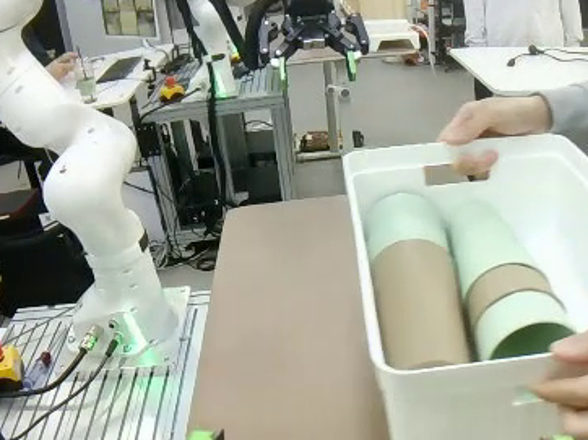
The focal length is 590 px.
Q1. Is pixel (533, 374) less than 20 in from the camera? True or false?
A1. True.

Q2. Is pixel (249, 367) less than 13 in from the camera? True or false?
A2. False.

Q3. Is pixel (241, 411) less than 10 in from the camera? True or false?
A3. False.

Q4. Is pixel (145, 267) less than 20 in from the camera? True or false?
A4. False.

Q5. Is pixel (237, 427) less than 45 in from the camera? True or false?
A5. True.

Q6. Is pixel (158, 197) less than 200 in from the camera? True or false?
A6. True.

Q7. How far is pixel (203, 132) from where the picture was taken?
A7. 112.0 in.

